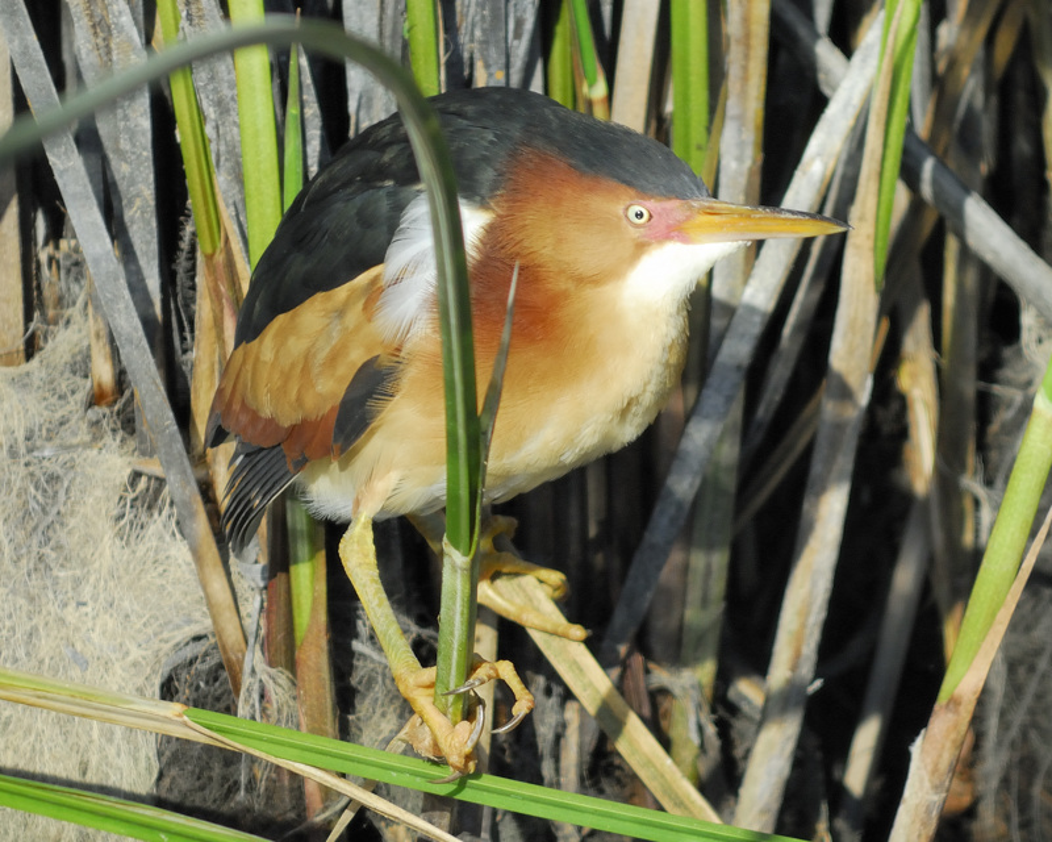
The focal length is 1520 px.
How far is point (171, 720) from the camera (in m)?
0.39
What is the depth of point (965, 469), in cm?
57.5
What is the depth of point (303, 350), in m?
0.45
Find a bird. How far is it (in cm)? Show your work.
Pixel: (384, 341)
Endpoints: (237, 551), (663, 146)
Apparent size = sqrt((663 - 237)^2 + (551 - 146)^2) = 588 px
True size ≈ 16.8 cm
Depth = focal length * true size / apparent size = 1520 * 16.8 / 588 = 43.4 cm
